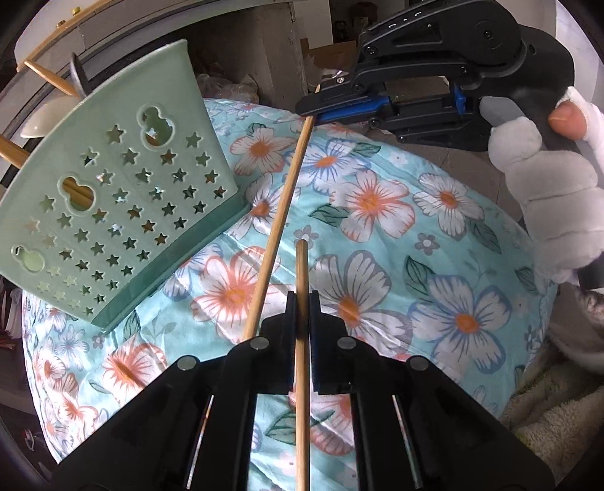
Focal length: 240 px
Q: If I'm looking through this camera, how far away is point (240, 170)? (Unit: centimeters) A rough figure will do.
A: Roughly 25 cm from the viewpoint.
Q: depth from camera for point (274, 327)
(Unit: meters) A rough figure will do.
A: Maybe 0.09 m.
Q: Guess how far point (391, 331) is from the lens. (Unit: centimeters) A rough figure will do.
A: Around 15 cm.
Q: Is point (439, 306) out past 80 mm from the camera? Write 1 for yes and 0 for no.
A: 1
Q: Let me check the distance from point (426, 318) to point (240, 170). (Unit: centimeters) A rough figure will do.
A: Straight line: 23 cm.
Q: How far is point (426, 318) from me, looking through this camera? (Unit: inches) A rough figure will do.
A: Approximately 6 in.
